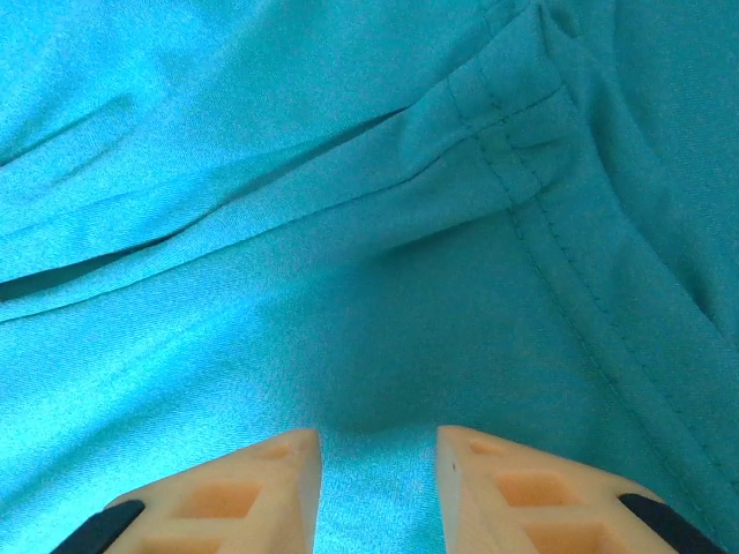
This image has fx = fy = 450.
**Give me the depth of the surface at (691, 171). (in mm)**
Roughly 94 mm.

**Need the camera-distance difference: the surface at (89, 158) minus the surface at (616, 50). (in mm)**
Roughly 21 mm.

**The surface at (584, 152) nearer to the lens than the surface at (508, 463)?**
Nope.

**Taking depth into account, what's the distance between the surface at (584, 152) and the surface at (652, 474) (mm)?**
Roughly 72 mm.

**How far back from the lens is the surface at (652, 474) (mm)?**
Roughly 97 mm.

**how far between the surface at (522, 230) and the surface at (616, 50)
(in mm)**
Roughly 43 mm.

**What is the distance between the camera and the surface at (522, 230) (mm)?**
Roughly 103 mm.

